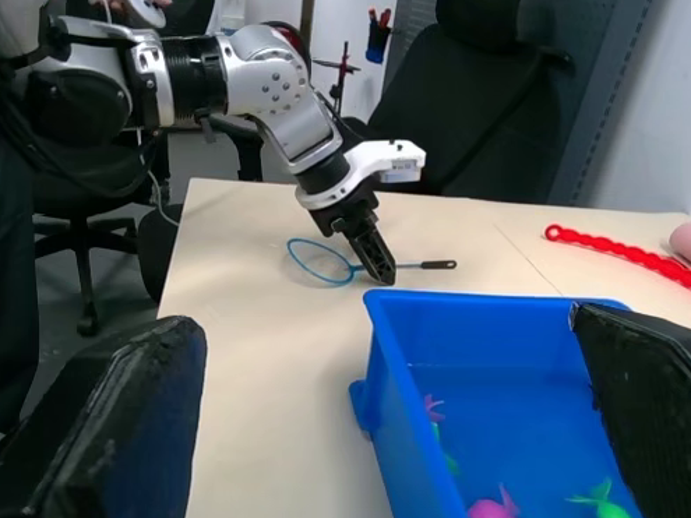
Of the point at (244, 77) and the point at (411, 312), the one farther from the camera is the point at (244, 77).
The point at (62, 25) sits thirty-six centimetres from the camera.
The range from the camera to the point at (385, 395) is thirty-one centimetres.
